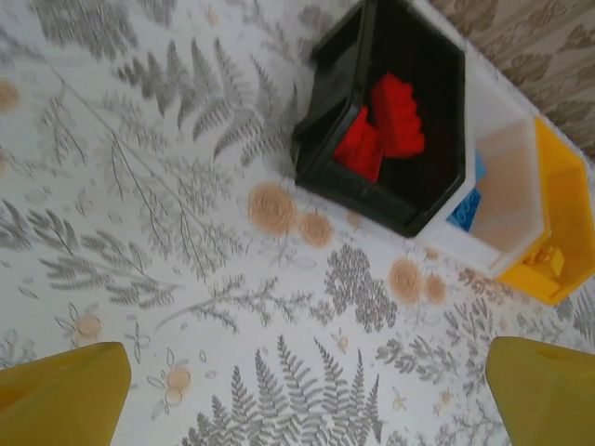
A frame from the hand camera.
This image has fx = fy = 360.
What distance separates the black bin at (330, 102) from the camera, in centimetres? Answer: 25.5 centimetres
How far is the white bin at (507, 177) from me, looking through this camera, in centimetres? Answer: 37.4 centimetres
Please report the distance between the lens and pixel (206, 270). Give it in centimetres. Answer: 23.5 centimetres
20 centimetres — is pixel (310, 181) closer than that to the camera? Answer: nope
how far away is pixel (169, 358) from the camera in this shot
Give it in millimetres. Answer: 210 millimetres
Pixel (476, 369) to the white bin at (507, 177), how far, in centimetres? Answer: 19.8 centimetres
